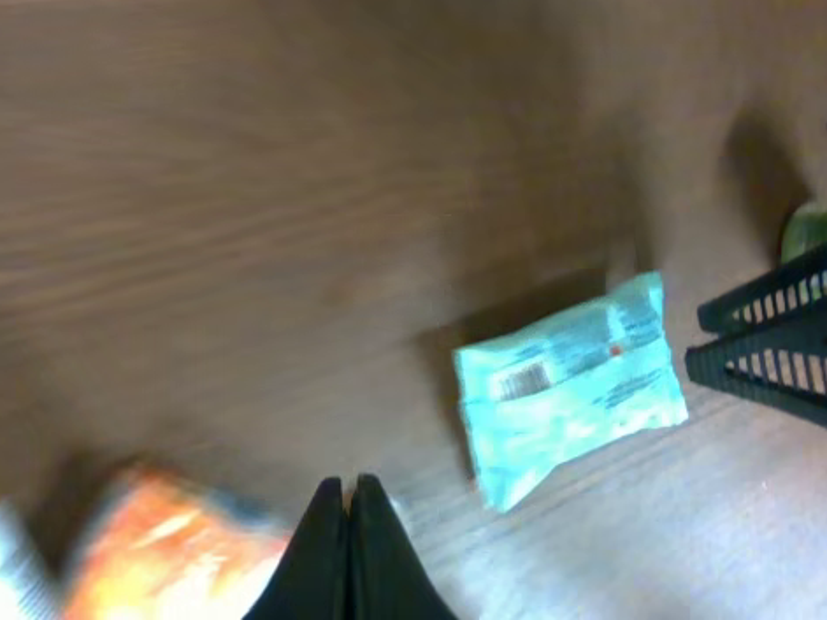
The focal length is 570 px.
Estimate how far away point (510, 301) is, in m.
0.285
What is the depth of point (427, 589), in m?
0.062
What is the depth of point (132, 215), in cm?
21.1
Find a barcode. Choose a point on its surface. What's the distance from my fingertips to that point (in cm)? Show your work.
Where the fingertips would meet: at (349, 506), depth ~ 9.5 cm
Barcode: at (522, 382), depth ~ 26.1 cm
Ahead = object depth - fingertip depth = 26.1 - 9.5 = 16.6 cm
Right of the fingertips ~ 7.8 cm
Down from the fingertips ~ 0.2 cm
Distance = sqrt(ahead**2 + right**2 + down**2) = sqrt(16.6**2 + 7.8**2 + 0.2**2) = 18.3 cm
